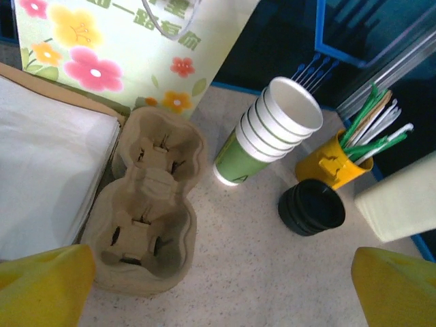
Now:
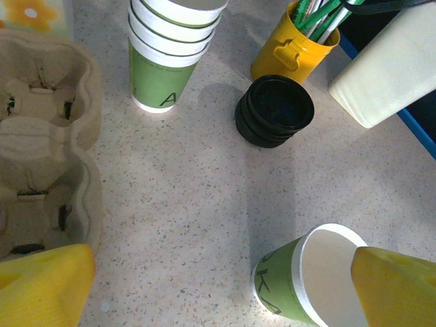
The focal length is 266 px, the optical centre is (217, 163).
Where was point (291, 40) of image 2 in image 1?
[336, 157]
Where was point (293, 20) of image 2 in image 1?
[340, 143]
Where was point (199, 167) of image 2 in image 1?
[245, 235]
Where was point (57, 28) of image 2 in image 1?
[186, 114]
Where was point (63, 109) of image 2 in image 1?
[171, 166]
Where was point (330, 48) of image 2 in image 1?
[364, 170]
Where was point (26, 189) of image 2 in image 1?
[139, 217]
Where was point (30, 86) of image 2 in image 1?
[154, 145]
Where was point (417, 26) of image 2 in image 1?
[434, 174]
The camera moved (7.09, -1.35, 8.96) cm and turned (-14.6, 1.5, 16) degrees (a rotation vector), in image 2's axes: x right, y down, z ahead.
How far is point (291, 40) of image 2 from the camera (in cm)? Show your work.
In image 1: (336, 157)
Lens distortion: small
Corrected for the turn = (336, 157) rotated by (14.6, -1.5, -16) degrees = (318, 55)
Disparity in x = 318 - 291 = 27 px
Pixels from centre = 318 - 217 = 101 px
Depth = (focal length * move right - pixels from centre * move ahead) / disparity = (266 * 7.09 - 101 * 8.96) / 27 = (1885.94 - 904.96) / 27 = 980.98 / 27 = 36.3 cm
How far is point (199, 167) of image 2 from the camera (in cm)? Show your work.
In image 1: (245, 235)
Lens distortion: small
Corrected for the turn = (245, 235) rotated by (14.6, -1.5, -16) degrees = (246, 157)
Disparity in x = 246 - 199 = 47 px
Pixels from centre = 246 - 217 = 29 px
Depth = (focal length * move right - pixels from centre * move ahead) / disparity = (266 * 7.09 - 29 * 8.96) / 47 = (1885.94 - 259.84) / 47 = 1626.1 / 47 = 34.6 cm
